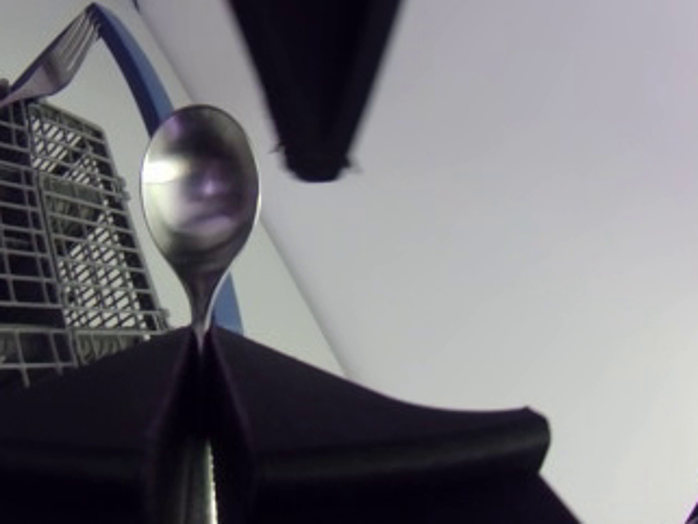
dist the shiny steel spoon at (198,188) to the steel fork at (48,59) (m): 0.20
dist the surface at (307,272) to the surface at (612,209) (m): 0.48
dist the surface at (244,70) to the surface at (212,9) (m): 0.15
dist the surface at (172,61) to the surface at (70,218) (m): 0.70
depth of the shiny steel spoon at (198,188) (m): 0.10
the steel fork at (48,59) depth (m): 0.22
